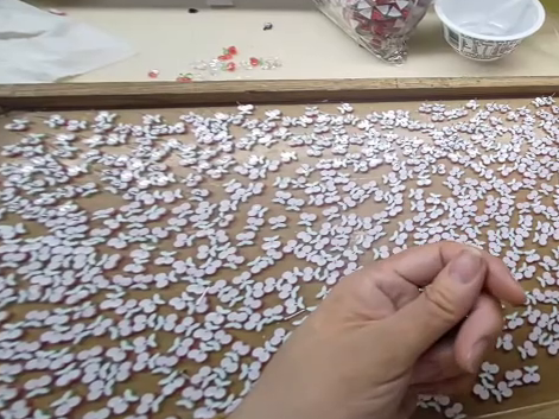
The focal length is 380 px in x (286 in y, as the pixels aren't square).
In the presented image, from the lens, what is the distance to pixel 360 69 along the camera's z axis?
0.287m

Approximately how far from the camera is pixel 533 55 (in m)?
0.251

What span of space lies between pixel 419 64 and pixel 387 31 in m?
0.044

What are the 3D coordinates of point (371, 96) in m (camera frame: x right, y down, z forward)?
(0.051, -0.101, 0.263)

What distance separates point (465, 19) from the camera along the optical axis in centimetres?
24.8

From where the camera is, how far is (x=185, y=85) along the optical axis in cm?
29.4

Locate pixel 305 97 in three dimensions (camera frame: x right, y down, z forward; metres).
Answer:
(0.008, -0.099, 0.274)

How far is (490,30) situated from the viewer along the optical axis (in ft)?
0.840

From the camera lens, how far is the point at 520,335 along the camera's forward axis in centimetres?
21.2

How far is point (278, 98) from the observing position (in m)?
0.279

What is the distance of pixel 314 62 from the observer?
29.8 cm

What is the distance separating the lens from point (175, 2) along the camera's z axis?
1.138 ft

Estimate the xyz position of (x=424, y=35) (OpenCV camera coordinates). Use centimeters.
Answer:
(10.0, -19.0, 28.2)
